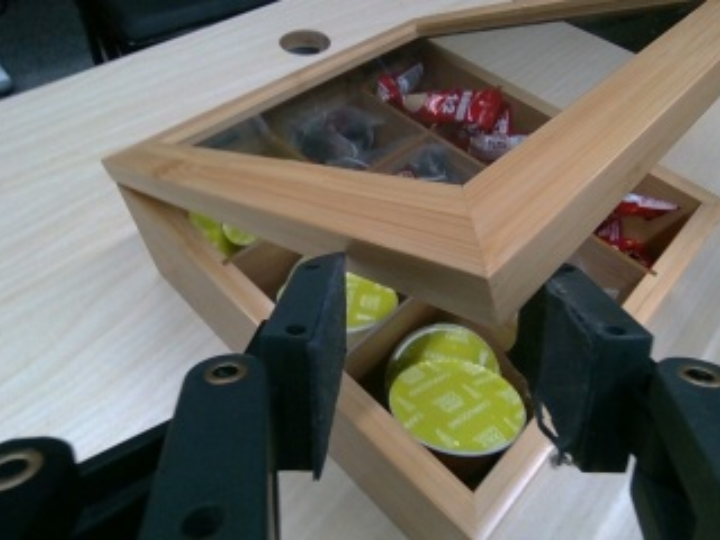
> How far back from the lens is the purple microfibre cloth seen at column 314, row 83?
I can't answer that: there isn't a purple microfibre cloth in the photo.
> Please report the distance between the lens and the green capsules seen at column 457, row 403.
Measured from the camera, the green capsules seen at column 457, row 403 is 188 millimeters away.
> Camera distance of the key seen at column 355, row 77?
No key in view, so I can't say.
